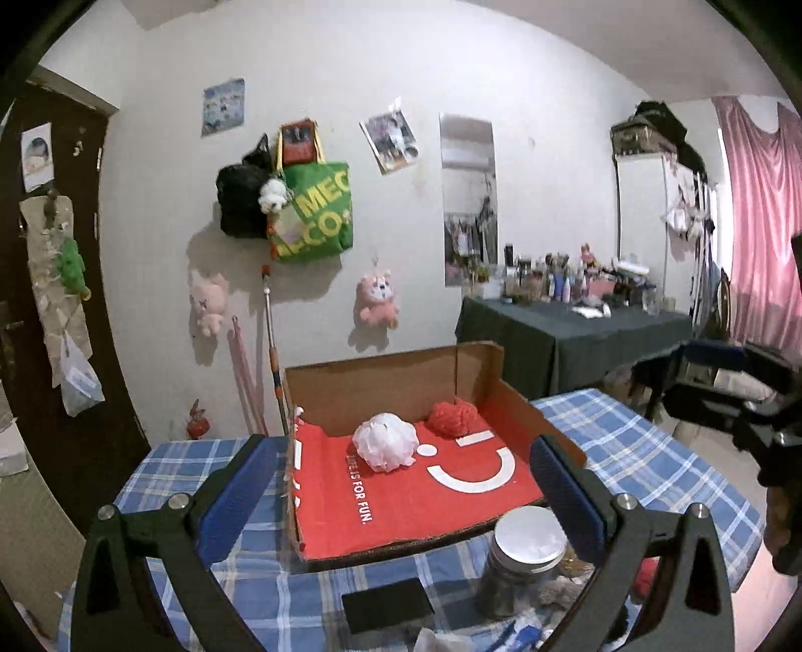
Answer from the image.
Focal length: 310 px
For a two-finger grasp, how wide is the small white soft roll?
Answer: 0.089 metres.
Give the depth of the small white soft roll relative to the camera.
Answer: 0.404 metres.
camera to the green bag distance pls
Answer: 1.020 metres.
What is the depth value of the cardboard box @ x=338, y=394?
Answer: 0.478 metres.
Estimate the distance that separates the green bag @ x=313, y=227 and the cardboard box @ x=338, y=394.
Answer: 0.777 metres.
